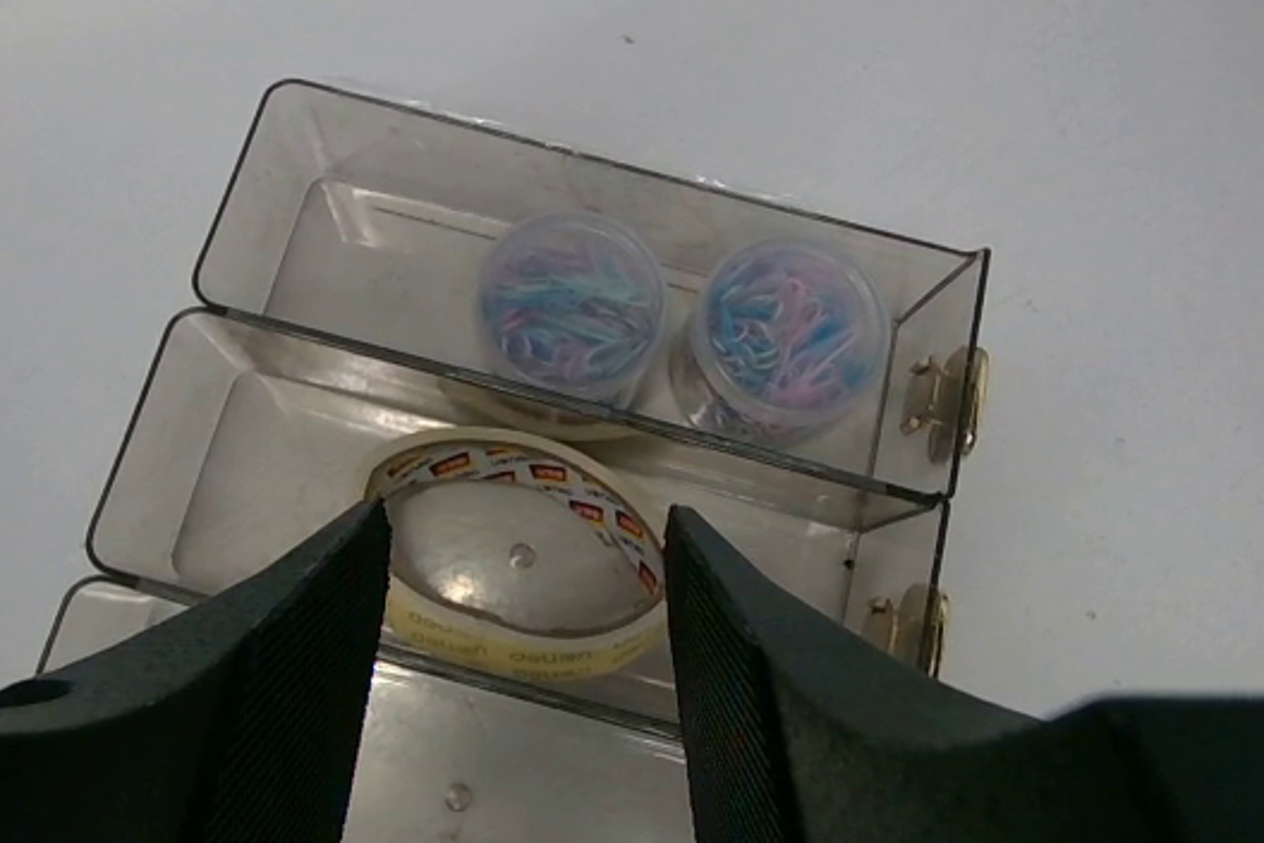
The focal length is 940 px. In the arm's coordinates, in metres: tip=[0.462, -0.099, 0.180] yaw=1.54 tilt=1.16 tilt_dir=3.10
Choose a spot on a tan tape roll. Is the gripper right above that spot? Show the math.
Tan tape roll: pixel (444, 453)
Going straight down, the gripper lands at: (525, 602)
Offset right in the image ≈ -0.027 m
Offset up in the image ≈ 0.044 m
Image right, in the arm's axes = (cos(yaw), sin(yaw)) = (cos(1.54), sin(1.54)) = (0.031, 1.000)
Image up, in the arm's axes = (-sin(yaw), cos(yaw)) = (-1.000, 0.031)
Move = offset right × image right + offset up × image up = -0.027 × (0.031, 1.000) + 0.044 × (-1.000, 0.031) = (-0.045, -0.026) m
Goal = tip + move = (0.462, -0.099) + (-0.045, -0.026) = (0.417, -0.125) m
Length of the move = √((-0.045)² + (-0.026)²) = 0.052 m
Lined up (within 0.02 m)? 0.052 ≥ 0.02, so no
